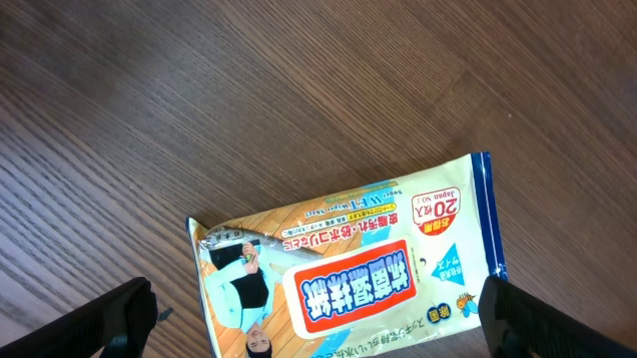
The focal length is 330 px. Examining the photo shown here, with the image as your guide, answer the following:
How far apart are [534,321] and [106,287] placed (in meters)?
0.252

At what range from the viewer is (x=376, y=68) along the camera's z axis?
24.3cm

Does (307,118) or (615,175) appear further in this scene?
(615,175)

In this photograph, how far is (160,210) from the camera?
22.6 cm

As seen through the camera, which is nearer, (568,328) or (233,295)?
(568,328)

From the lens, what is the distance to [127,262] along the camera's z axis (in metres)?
0.225

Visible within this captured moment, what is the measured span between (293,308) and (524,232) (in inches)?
8.05

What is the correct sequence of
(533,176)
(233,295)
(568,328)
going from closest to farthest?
(568,328), (233,295), (533,176)

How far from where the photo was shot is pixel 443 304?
23.8 cm

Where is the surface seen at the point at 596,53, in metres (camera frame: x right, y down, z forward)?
(0.235, -0.106, 0.273)

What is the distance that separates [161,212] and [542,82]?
0.315 metres

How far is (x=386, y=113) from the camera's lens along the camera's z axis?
9.73 inches

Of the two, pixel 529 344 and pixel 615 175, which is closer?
pixel 529 344

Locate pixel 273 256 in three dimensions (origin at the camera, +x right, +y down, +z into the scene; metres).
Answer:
(-0.028, 0.049, 0.207)

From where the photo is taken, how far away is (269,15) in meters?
0.228

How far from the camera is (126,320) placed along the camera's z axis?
3.22 inches

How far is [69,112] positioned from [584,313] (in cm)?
44.3

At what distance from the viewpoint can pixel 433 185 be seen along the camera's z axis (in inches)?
9.23

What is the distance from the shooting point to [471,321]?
242 mm

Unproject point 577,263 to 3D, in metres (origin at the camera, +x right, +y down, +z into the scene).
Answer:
(0.229, 0.074, 0.284)

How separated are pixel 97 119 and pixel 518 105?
0.316 meters

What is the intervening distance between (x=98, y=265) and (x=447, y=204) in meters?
0.250

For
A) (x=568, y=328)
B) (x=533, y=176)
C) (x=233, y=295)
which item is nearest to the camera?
(x=568, y=328)
